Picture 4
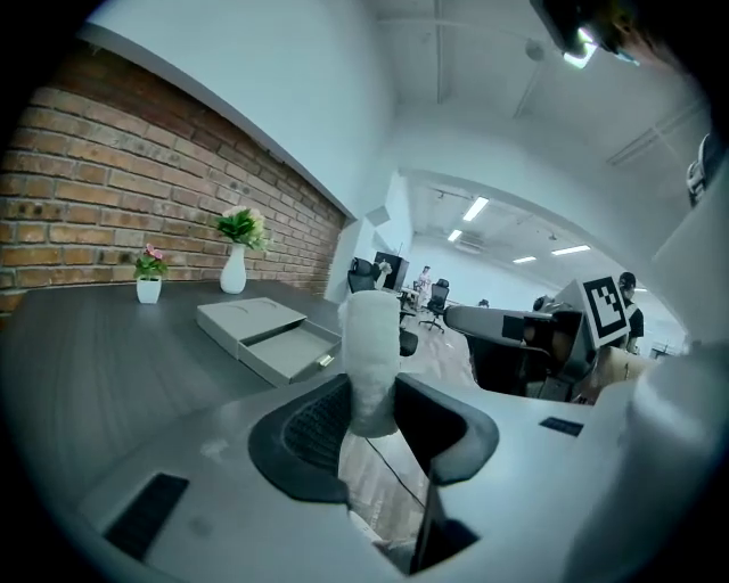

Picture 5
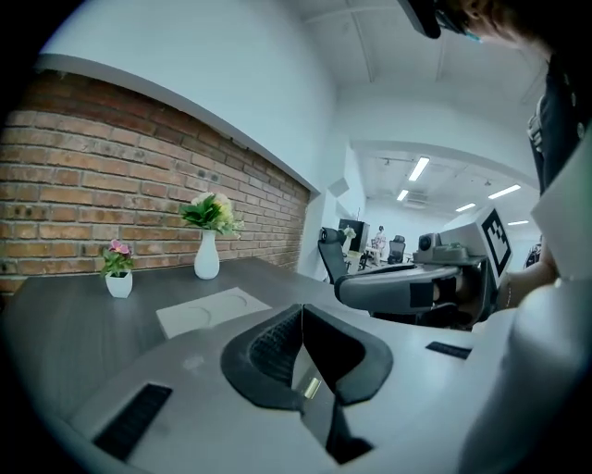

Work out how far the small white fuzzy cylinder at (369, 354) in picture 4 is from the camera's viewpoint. 92 mm
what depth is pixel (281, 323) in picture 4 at 410 mm
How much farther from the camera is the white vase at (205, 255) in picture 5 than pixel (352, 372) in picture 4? 399 mm
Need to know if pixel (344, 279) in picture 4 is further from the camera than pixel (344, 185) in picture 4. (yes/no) yes
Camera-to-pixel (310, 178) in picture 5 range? 1222 mm
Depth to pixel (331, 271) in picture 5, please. 1229 mm
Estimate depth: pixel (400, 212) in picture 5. 4364 mm
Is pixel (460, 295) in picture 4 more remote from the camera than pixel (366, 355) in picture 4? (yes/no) yes
